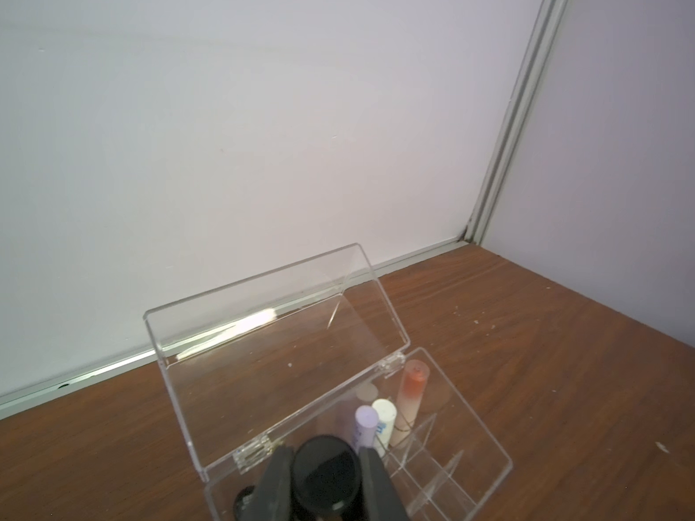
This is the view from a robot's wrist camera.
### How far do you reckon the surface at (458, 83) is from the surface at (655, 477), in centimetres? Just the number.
48.8

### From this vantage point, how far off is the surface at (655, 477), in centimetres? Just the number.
27.9

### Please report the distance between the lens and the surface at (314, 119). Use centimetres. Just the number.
36.3

